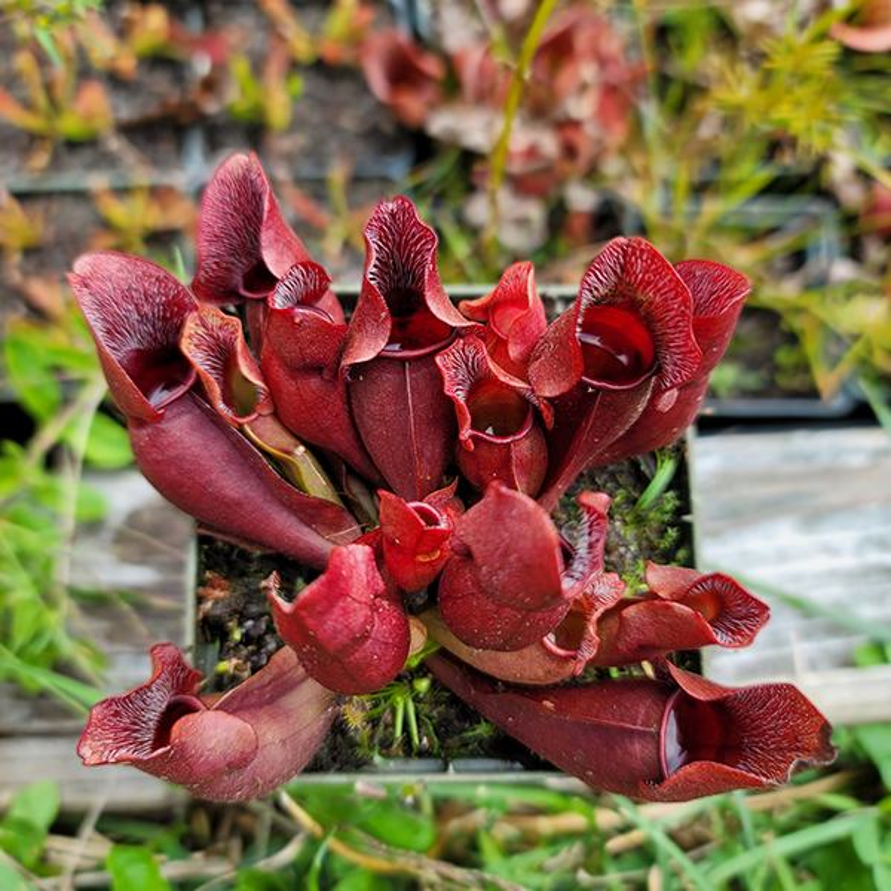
the pitcher plant rosette at pixel (426,499) breadth (metres): 0.165
the pitcher plant rosette at pixel (426,499) camera range (metres): 0.173
